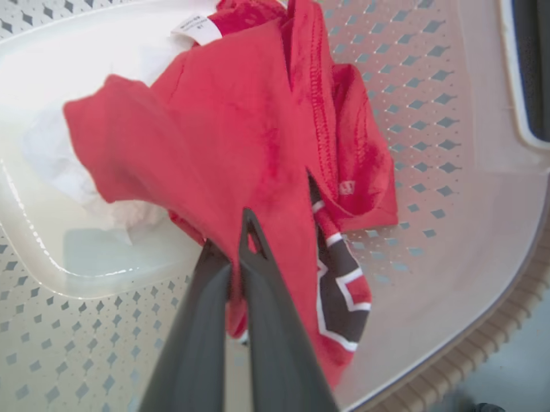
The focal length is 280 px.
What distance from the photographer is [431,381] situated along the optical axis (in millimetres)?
107

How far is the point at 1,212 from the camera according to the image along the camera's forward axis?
0.505ft

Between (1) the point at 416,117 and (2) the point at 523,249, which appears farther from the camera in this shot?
(1) the point at 416,117

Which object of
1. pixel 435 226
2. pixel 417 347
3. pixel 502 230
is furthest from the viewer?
pixel 435 226

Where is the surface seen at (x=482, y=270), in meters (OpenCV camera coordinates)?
(0.096, 0.030, 0.140)

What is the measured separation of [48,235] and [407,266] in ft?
0.73

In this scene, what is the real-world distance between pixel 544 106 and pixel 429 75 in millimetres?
54

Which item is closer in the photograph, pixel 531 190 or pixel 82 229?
pixel 531 190

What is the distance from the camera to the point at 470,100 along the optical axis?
0.488ft

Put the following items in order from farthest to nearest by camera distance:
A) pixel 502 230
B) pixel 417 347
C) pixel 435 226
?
pixel 435 226 → pixel 502 230 → pixel 417 347

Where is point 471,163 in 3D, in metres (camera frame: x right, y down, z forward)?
(0.102, -0.022, 0.155)

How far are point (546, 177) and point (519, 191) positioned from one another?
0.01 meters

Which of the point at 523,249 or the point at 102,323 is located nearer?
the point at 523,249

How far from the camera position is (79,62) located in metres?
0.18

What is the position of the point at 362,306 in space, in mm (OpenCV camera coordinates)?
(34, 40, 117)

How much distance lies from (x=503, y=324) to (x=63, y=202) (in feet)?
0.81

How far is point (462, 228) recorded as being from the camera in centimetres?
15.4

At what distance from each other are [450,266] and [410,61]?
11.5cm

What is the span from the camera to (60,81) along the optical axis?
17.5 cm

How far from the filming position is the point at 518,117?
135mm

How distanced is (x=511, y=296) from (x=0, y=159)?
0.960ft

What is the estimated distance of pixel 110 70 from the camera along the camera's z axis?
0.18 meters

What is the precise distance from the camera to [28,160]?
0.17m
